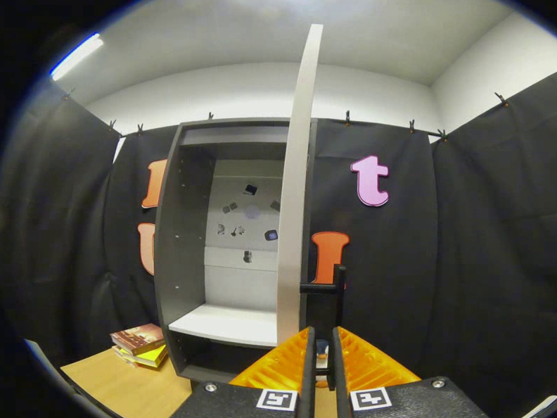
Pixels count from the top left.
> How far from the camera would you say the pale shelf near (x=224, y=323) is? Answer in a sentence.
The depth of the pale shelf near (x=224, y=323) is 0.567 meters.
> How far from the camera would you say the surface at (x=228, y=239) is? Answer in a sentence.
The depth of the surface at (x=228, y=239) is 0.800 meters.
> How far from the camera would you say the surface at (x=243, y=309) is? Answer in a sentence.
The depth of the surface at (x=243, y=309) is 0.705 meters.
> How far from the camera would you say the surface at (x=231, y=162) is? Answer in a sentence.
The depth of the surface at (x=231, y=162) is 0.881 meters.
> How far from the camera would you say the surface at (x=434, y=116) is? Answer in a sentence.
The depth of the surface at (x=434, y=116) is 1.402 meters.
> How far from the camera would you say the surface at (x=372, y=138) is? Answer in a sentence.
The depth of the surface at (x=372, y=138) is 1.035 meters.
